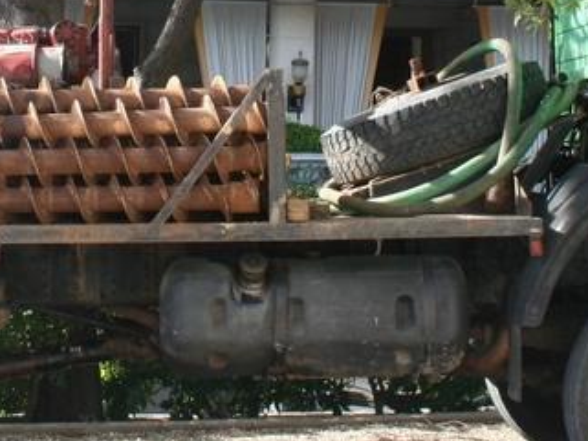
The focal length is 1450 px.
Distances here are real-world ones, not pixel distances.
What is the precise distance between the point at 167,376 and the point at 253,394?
0.55 meters

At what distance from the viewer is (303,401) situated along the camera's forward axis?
352 inches

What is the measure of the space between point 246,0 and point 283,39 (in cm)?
74

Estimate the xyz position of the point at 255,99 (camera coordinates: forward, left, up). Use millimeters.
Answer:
(5644, 151, 470)

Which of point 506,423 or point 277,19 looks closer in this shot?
point 506,423

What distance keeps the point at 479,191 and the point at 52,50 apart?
6.85 ft

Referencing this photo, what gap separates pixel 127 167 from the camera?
222 inches

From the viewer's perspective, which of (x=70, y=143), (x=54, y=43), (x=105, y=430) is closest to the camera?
(x=70, y=143)

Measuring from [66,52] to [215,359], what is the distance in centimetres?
169

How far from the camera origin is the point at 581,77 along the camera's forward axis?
6.73 metres

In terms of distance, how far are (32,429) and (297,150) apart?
8048 millimetres

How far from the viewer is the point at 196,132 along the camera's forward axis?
573 cm

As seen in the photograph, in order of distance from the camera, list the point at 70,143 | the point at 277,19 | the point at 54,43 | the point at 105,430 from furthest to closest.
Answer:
1. the point at 277,19
2. the point at 105,430
3. the point at 54,43
4. the point at 70,143

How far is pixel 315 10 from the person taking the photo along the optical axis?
2018 centimetres

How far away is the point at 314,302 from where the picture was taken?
19.8 ft

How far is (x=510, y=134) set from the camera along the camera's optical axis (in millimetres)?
6072

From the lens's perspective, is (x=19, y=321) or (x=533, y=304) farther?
(x=19, y=321)

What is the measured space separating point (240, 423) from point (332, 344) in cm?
238

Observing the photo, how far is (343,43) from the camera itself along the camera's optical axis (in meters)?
20.6

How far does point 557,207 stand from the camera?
597 centimetres

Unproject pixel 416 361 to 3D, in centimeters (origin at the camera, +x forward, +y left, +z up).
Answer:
(611, -51, -59)

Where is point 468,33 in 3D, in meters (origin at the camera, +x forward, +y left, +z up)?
(22.02, -2.60, 2.81)

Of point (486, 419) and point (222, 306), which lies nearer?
point (222, 306)
